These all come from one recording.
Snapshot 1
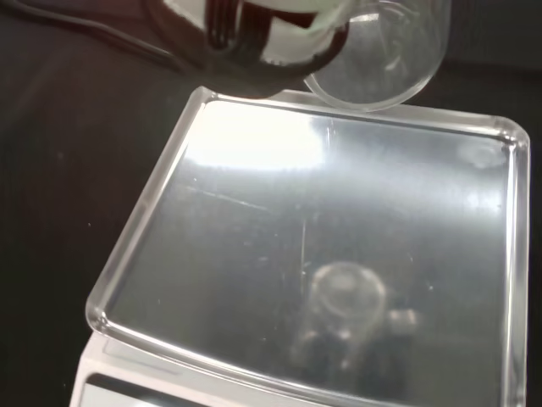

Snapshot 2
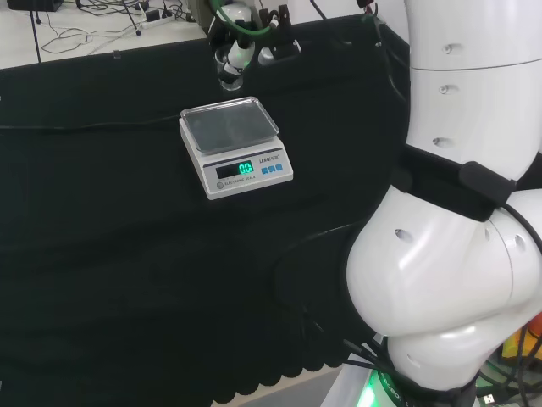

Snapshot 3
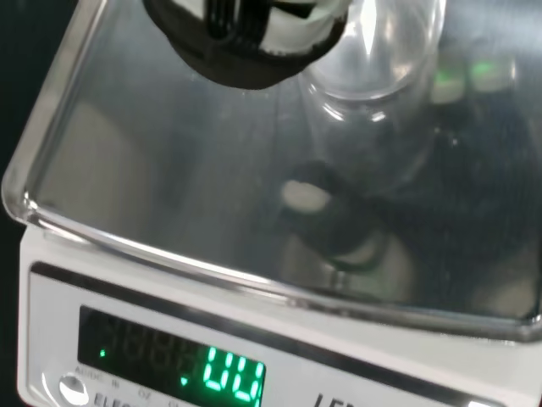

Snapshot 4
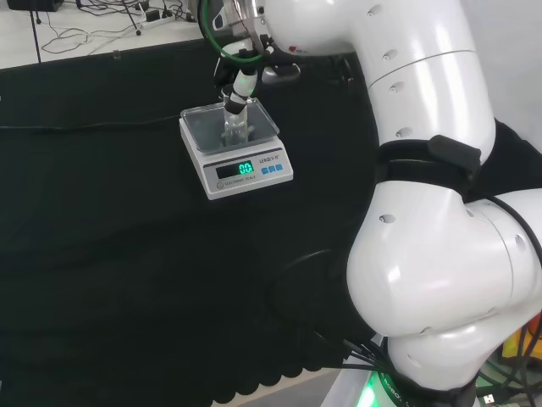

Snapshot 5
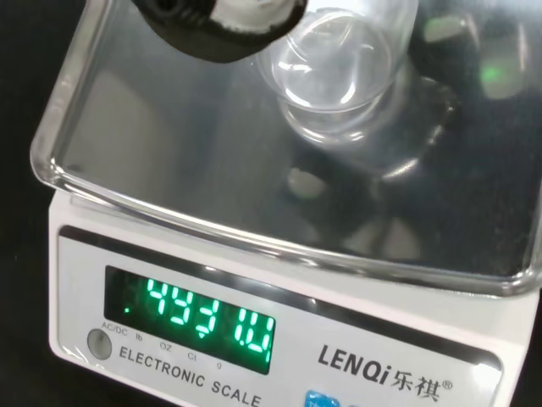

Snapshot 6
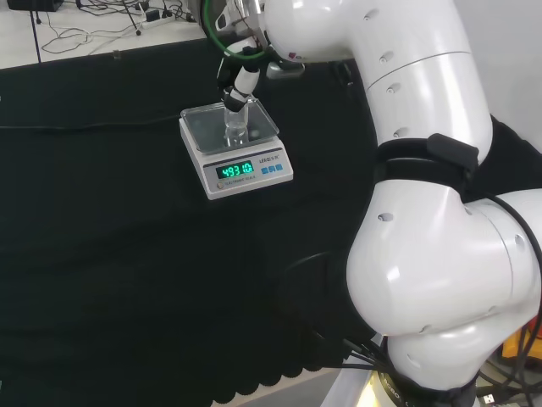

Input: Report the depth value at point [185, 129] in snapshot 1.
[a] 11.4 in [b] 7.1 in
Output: [a] 11.4 in
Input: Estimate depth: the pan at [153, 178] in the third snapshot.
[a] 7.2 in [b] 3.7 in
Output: [a] 7.2 in
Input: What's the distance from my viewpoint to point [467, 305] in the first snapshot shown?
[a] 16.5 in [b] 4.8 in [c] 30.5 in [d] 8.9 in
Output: [d] 8.9 in
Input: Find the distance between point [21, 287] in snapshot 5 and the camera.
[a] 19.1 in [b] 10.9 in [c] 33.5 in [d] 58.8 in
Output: [b] 10.9 in
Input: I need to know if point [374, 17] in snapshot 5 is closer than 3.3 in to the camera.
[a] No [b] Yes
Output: [a] No
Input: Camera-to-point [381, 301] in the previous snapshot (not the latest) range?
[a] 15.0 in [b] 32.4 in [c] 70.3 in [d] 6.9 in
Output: [d] 6.9 in
